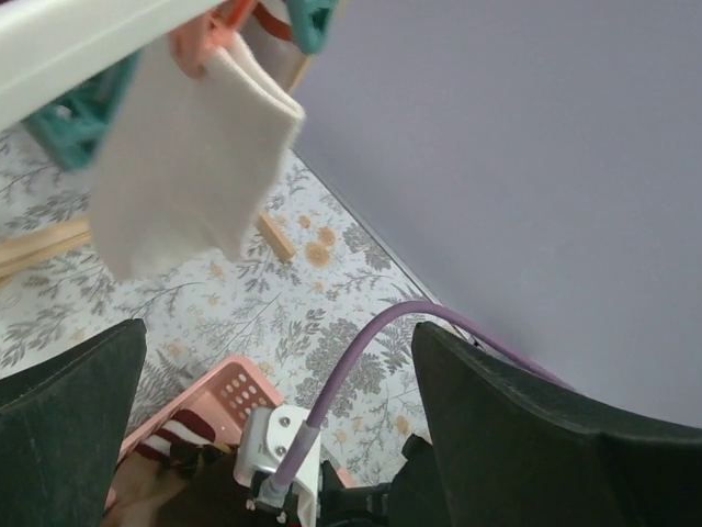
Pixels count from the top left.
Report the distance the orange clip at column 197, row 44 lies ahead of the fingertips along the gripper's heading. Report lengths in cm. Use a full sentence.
Depth-wise, along the approach, the orange clip at column 197, row 44 lies in front of the fingers by 7.8 centimetres.
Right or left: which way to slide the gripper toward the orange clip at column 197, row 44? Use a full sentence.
For alignment with the orange clip at column 197, row 44, the direction of travel is left.
